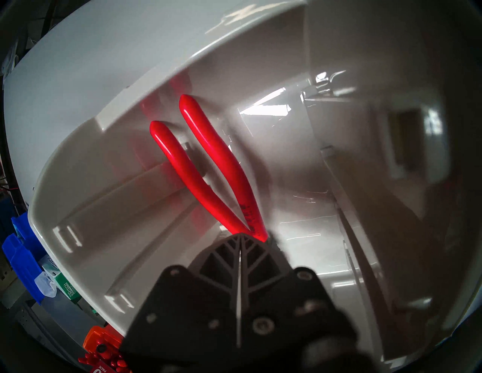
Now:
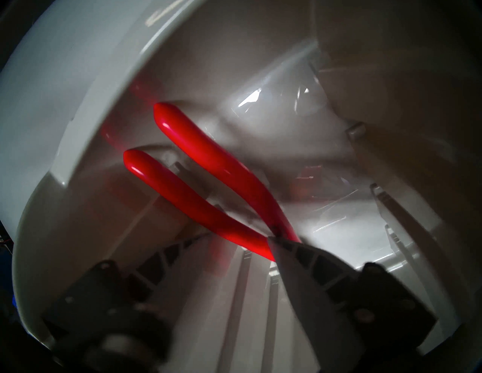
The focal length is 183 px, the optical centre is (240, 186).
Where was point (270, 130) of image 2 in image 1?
[262, 135]
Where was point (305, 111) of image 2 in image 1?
[291, 126]
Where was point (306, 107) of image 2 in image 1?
[292, 123]
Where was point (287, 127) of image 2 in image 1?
[275, 136]
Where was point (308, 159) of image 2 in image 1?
[287, 165]
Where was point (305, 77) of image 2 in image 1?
[296, 101]
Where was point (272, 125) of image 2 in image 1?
[265, 132]
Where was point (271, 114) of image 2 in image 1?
[265, 123]
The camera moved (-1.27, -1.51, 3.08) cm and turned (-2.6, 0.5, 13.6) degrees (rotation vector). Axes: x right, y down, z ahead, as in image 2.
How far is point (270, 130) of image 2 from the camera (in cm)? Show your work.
Match in image 1: (262, 135)
Lens distortion: small
Corrected for the turn = (262, 135) rotated by (2.6, -0.5, -13.6) degrees = (247, 122)
Shift in x = 247 - 270 = -23 px
Pixels from centre = 247 - 240 = 7 px
Depth = (focal length * move right - pixels from centre * move ahead) / shift = (183 * (-1.27) - 7 * 3.08) / (-23) = (-232.41 - 21.56) / (-23) = -253.97 / (-23) = 11.0 cm
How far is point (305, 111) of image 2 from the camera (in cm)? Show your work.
Match in image 1: (291, 126)
Lens distortion: small
Corrected for the turn = (291, 126) rotated by (2.6, -0.5, -13.6) degrees = (273, 107)
Shift in x = 273 - 305 = -32 px
Pixels from centre = 273 - 240 = 33 px
Depth = (focal length * move right - pixels from centre * move ahead) / shift = (183 * (-1.27) - 33 * 3.08) / (-32) = (-232.41 - 101.64) / (-32) = -334.05 / (-32) = 10.4 cm
